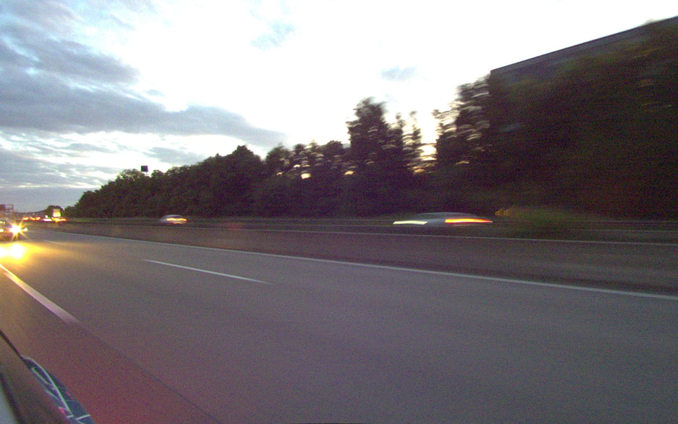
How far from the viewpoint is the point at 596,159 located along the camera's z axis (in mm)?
25915

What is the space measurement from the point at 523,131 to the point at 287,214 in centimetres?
3180

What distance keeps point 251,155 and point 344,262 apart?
54.9 meters

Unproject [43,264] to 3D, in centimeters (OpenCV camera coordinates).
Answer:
(-978, 175, 1190)

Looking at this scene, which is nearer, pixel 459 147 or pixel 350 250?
pixel 350 250

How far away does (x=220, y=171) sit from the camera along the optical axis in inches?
2456

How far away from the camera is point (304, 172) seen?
2397 inches

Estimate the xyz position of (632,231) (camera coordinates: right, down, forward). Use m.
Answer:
(8.08, 0.54, 9.52)

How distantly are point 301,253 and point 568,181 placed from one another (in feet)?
88.5

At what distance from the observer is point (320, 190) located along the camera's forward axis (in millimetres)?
49376

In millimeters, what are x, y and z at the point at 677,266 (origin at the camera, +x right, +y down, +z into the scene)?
(6316, 996, 6473)

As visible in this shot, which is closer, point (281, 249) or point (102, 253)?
point (281, 249)

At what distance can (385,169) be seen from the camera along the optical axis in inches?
1703

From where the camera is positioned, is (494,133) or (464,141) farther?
(464,141)

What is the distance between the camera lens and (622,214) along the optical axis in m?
25.1

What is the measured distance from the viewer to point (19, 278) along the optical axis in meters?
8.89

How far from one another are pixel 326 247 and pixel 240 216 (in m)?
50.6

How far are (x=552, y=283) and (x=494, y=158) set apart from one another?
3102 centimetres

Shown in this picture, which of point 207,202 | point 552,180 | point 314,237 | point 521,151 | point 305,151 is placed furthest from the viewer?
point 207,202

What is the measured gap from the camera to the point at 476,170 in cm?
3592

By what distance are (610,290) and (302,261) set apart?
25.3ft

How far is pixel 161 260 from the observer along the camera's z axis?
12407 millimetres

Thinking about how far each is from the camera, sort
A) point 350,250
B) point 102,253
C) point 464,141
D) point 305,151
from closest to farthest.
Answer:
point 350,250 → point 102,253 → point 464,141 → point 305,151
